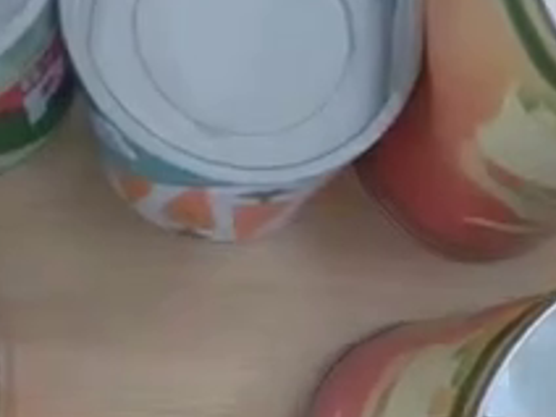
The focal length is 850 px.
Of the spot at pixel (24,321) and the spot at pixel (284,169), the more remote from the camera is the spot at pixel (24,321).
A string stretched from the spot at pixel (436,158) to the spot at pixel (281,300) would measure 5 cm.
The spot at pixel (447,111) has a depth from the camera of 16 cm.
In camera coordinates, the spot at pixel (512,163) has a depth of 15 cm.
